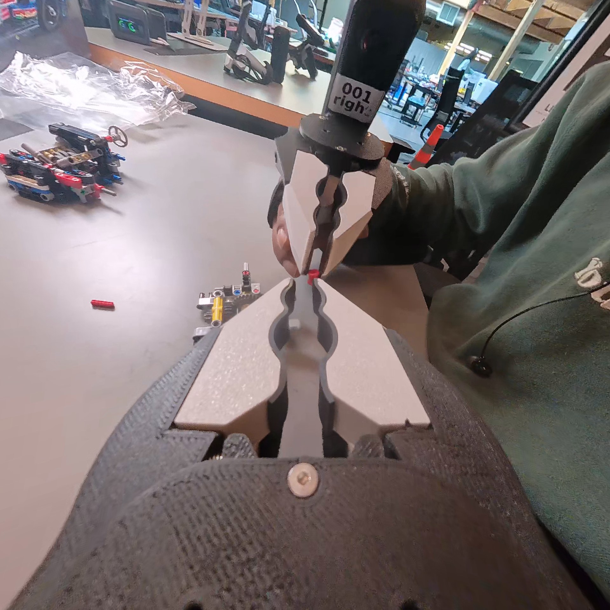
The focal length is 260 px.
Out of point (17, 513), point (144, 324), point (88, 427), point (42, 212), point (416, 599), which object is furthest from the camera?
point (42, 212)

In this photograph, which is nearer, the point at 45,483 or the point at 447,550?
the point at 447,550

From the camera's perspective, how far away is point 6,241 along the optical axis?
227 mm

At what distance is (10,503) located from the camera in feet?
0.412

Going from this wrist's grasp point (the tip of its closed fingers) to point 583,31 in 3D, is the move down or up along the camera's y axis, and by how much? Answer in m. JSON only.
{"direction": "up", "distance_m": 0.498}

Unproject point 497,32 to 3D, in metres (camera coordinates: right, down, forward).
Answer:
(3.434, -4.849, 4.561)

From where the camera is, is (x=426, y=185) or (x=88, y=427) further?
(x=426, y=185)

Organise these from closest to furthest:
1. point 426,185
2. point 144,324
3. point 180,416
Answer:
point 180,416
point 144,324
point 426,185

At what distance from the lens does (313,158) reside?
7.55 inches

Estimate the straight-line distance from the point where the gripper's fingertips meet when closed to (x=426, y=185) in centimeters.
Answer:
28.7

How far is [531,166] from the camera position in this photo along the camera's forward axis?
0.281 meters

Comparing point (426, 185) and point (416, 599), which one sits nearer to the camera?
point (416, 599)

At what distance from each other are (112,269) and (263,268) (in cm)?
14.1

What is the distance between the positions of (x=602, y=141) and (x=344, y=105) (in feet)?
0.733

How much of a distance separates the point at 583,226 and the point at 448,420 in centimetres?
24.5

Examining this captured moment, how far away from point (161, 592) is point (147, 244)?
29.2 cm

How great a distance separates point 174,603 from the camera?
3.7 centimetres

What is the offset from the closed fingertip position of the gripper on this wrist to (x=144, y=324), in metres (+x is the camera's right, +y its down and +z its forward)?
(-0.130, 0.030, 0.055)

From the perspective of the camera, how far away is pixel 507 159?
30.7 centimetres

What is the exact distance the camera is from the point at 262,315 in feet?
0.335

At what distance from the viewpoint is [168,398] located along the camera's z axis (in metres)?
0.070

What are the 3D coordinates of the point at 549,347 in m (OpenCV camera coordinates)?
(0.169, 0.030, 0.177)

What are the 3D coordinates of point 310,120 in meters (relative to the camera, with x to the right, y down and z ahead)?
(0.005, -0.151, 0.210)

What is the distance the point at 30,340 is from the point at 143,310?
7.0 centimetres

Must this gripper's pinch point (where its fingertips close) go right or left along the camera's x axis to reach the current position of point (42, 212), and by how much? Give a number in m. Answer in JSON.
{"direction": "left", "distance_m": 0.268}

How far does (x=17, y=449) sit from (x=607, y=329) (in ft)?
1.137

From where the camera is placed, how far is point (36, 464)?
0.137 meters
